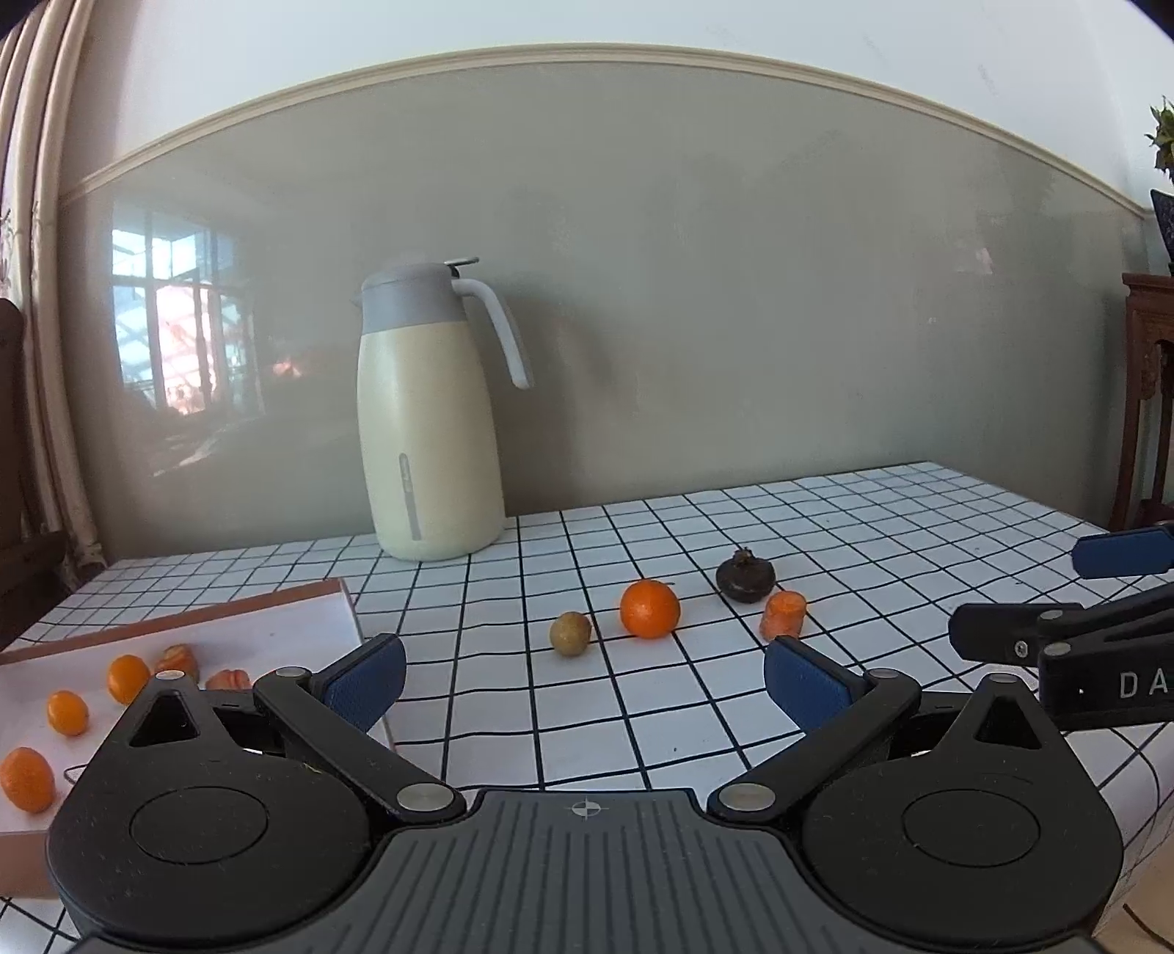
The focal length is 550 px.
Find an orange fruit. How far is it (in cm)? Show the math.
Position in the image: (650, 607)
Opposite edges: (619, 608), (679, 608)
Size in pixels = 679 - 619 = 60 px
Physical size ≈ 3.9 cm
Distance = focal length * physical size / size in pixels = 550 * 3.9 / 60 = 35.8 cm
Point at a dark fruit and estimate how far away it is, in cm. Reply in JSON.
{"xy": [743, 577], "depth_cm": 37.9}
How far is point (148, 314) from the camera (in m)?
0.519
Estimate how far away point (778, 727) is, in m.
0.254
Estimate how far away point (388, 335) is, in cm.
45.7
